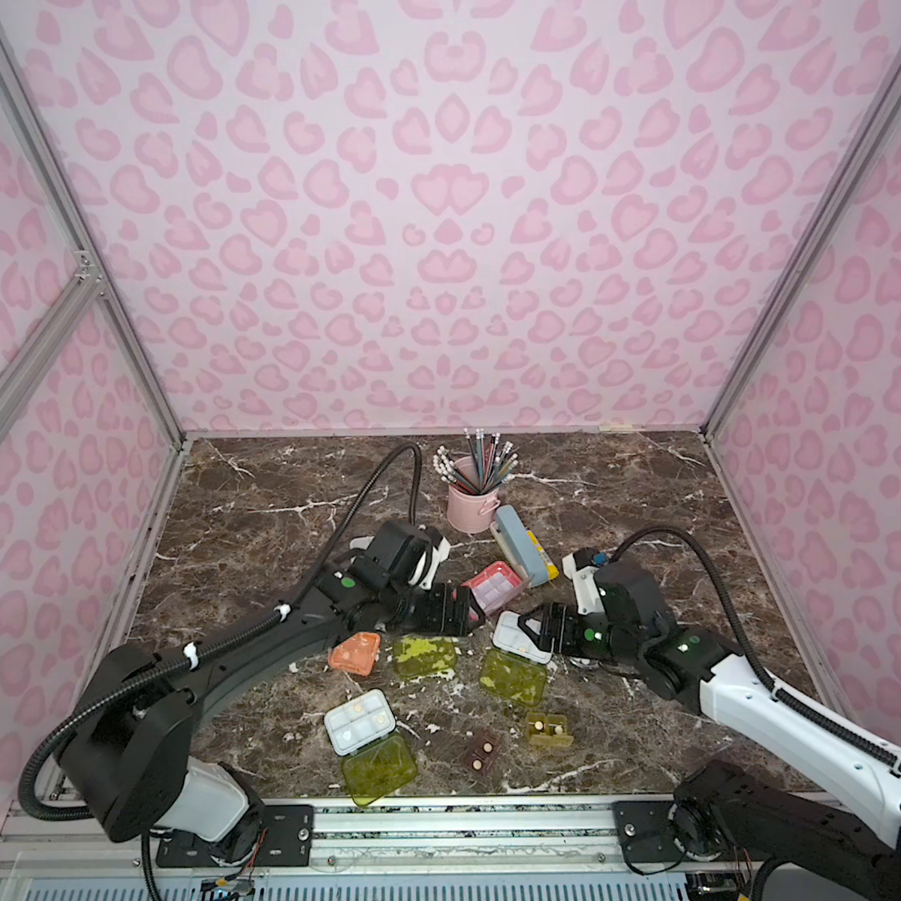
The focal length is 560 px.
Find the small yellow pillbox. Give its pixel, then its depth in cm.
(549, 731), 82.4 cm
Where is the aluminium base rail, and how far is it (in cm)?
(547, 836), 76.4 cm
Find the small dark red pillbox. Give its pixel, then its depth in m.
(483, 749), 0.817 m
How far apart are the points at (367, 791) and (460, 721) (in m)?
0.166
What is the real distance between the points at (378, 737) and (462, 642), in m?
0.201
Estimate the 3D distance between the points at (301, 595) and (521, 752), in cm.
46.5
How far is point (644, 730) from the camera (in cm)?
84.1
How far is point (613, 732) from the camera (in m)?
0.839
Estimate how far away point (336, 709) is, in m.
0.851
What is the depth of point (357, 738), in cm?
82.6
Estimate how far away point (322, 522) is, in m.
1.085
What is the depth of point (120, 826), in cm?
42.2
